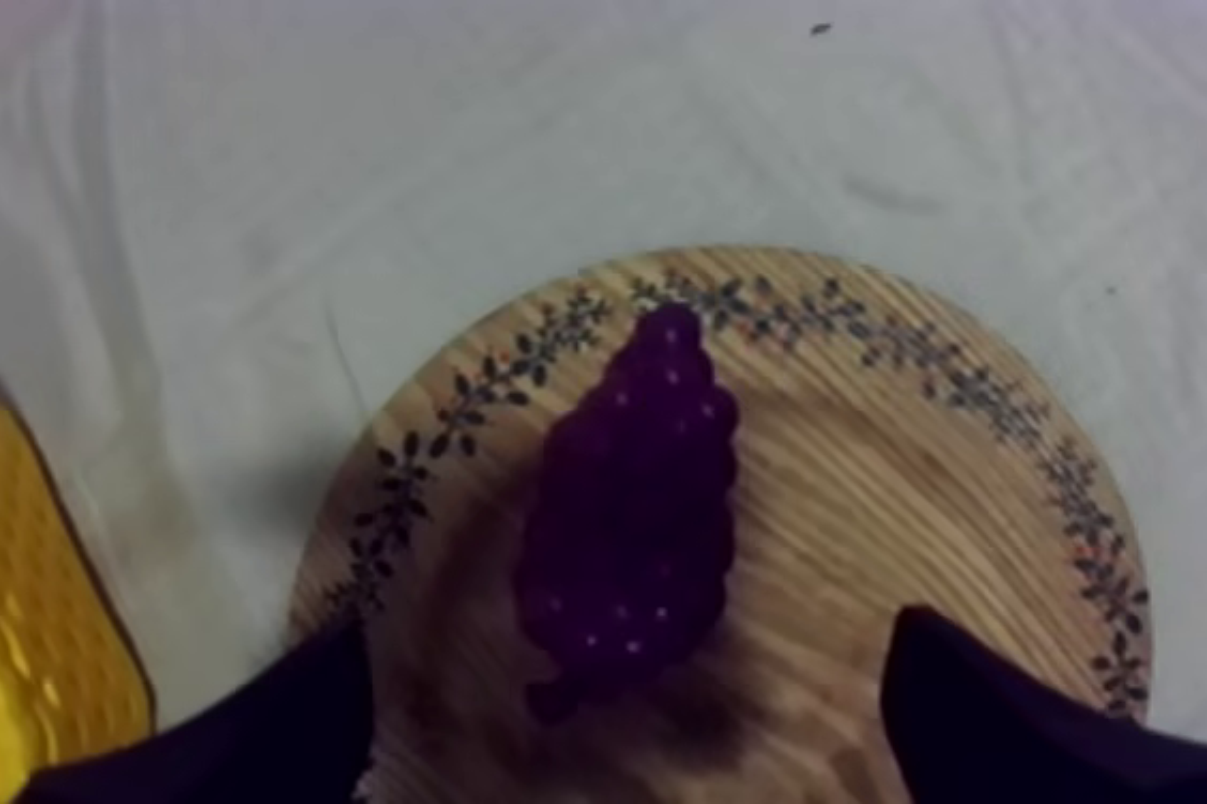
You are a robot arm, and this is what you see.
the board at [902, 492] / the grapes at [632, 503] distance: 3.8 inches.
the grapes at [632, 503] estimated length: 5.9 inches.
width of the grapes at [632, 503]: 2.9 inches.
